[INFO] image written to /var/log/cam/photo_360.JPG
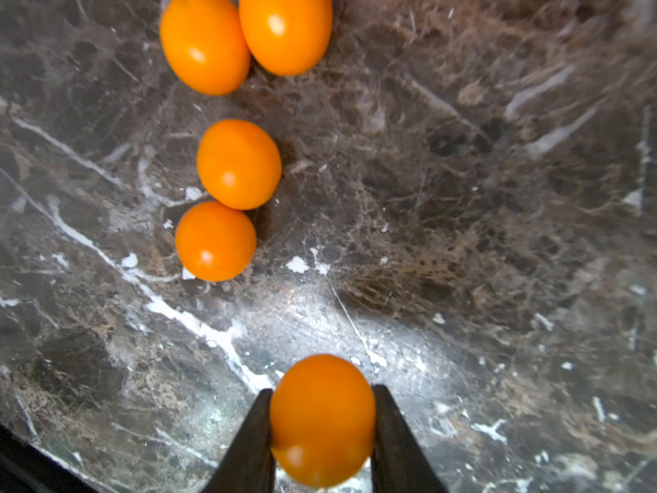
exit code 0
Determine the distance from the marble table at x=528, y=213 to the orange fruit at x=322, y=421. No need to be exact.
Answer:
10 cm
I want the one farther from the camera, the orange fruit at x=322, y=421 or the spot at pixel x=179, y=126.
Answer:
the spot at pixel x=179, y=126
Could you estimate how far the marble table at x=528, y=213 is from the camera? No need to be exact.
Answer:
11 cm
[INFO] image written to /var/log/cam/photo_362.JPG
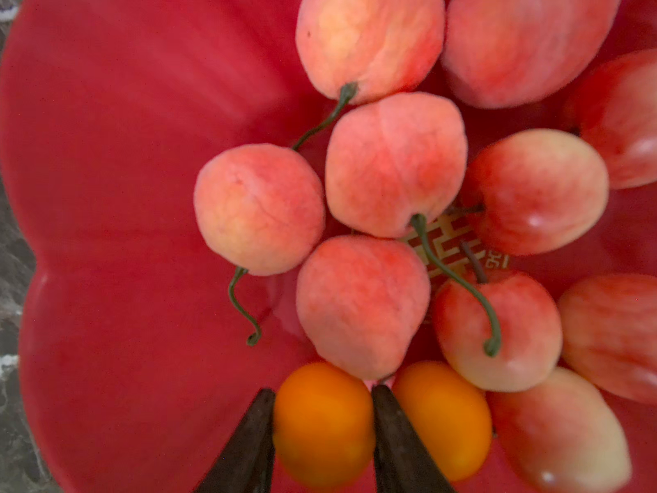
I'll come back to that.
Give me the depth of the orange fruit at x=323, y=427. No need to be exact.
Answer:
7 cm
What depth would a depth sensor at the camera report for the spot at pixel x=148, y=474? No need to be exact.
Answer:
9 cm
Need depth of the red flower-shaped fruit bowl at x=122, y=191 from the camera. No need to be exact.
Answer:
9 cm
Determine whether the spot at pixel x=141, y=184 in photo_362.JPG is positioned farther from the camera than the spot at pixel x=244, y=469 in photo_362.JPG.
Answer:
yep
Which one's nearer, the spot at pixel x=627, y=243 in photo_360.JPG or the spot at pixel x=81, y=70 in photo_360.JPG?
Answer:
the spot at pixel x=627, y=243 in photo_360.JPG
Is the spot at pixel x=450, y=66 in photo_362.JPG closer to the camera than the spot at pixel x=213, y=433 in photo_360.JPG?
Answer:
yep
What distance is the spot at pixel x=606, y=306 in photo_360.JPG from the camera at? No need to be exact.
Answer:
11 cm
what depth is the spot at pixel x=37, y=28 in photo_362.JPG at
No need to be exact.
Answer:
7 cm
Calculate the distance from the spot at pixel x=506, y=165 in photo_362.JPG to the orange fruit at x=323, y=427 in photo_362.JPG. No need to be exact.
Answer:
8 cm
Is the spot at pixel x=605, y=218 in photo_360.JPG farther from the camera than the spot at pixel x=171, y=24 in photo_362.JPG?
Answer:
yep
